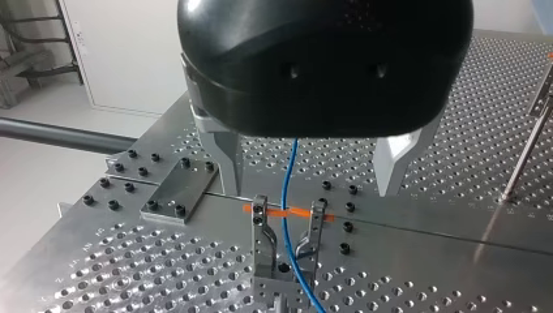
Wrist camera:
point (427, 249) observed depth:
0.379 m.
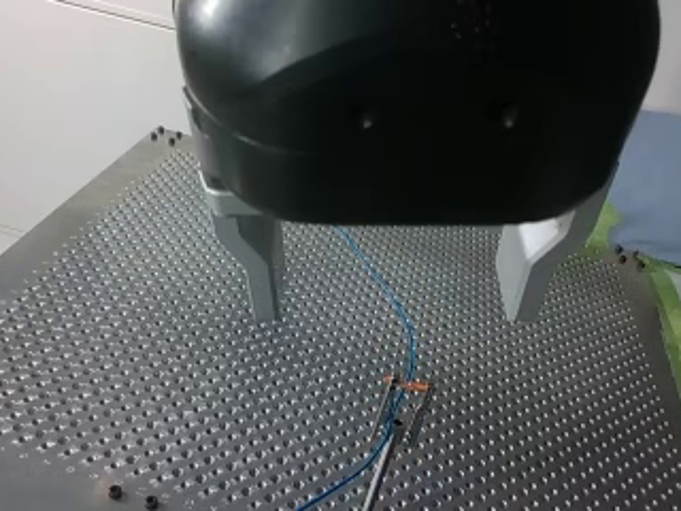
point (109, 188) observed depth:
0.897 m.
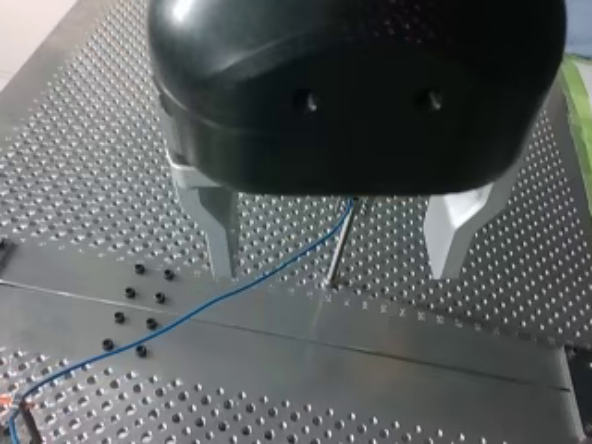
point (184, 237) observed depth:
0.614 m.
